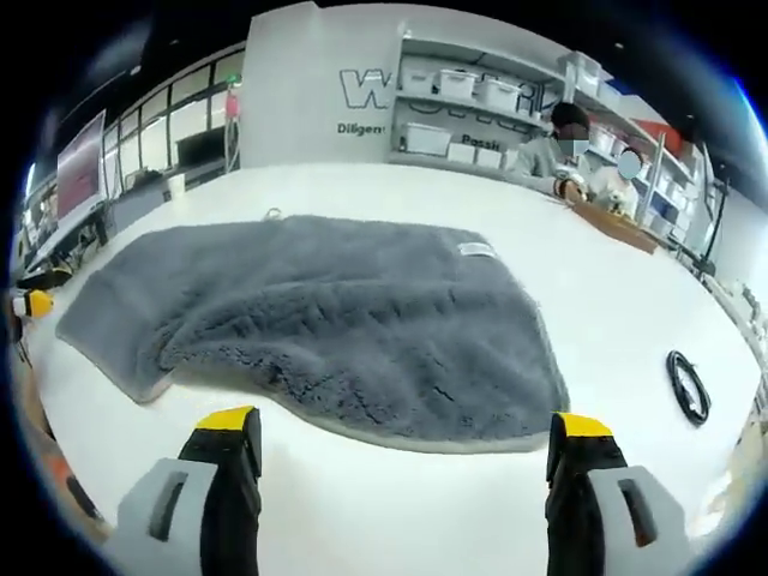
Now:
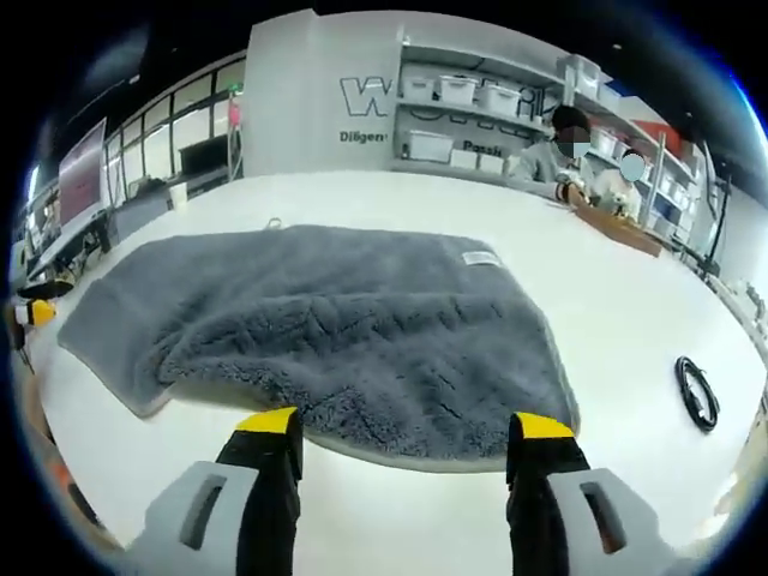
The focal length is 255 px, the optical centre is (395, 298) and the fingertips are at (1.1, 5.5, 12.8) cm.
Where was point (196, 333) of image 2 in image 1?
[200, 318]
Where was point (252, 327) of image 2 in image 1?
[254, 312]
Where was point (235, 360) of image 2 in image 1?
[237, 344]
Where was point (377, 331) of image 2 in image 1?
[374, 317]
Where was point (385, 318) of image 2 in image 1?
[383, 305]
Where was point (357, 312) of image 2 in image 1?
[356, 298]
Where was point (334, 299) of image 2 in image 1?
[334, 285]
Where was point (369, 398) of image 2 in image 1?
[365, 381]
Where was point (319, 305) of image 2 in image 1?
[320, 291]
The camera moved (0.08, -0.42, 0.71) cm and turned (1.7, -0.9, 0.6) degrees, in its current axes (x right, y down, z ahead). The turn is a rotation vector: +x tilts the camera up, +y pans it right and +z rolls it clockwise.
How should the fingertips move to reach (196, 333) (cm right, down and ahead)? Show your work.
Same point in image 1: (200, 318)
Lens distortion: noticeable, but triangulation still works here
Without the rotation = (200, 318) rotated by (-1.7, 0.9, -0.6) degrees = (206, 327)
Shift in x = 206 - 196 = 10 px
Pixels from centre = 206 - 395 = -189 px
Depth = (focal length · move right - pixels from centre · move ahead) / shift = (255 · 0.08 - (-189) · 0.71) / 10 = (20.4 - (-134.19)) / 10 = 154.59 / 10 = 15.5 cm
Right of the camera ≈ -15.8 cm
Down from the camera ≈ 2.7 cm
From the fingertips = (right, down, depth) - fingertips = (-15.8, 2.7, 15.5) - (1.1, 5.5, 12.8) = (-16.9, -2.8, 2.7) cm
Between the fingers? no
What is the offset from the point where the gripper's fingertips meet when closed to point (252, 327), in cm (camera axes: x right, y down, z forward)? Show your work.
Same point in image 1: (254, 312)
Lens distortion: too large to triangulate
Depth by eye ≈ 16.0 cm
Right of the camera ≈ -10.2 cm
Down from the camera ≈ 2.0 cm
From the fingertips = (right, down, depth) - fingertips = (-10.2, 2.0, 16.0) - (1.1, 5.5, 12.8) = (-11.3, -3.5, 3.2) cm
Between the fingers? no
